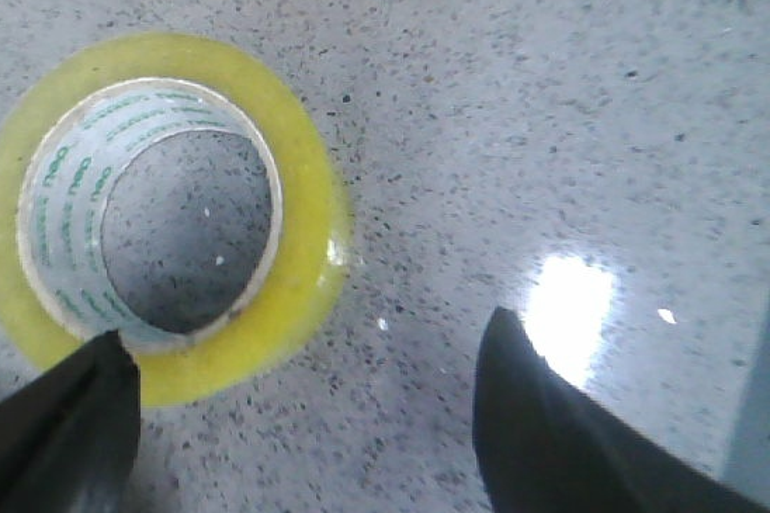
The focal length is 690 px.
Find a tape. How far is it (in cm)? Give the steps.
Position in the image: (128, 93)
Edge pixels: (78, 54), (230, 383)
Apparent size = √((230 - 78)² + (383 - 54)²) = 362 px
Real size ≈ 11.3 cm
Distance from the camera = focal length × real size / apparent size = 690 × 11.3 / 362 = 21.5 cm
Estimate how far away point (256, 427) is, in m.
0.24
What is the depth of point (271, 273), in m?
0.20
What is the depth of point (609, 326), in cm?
22.3
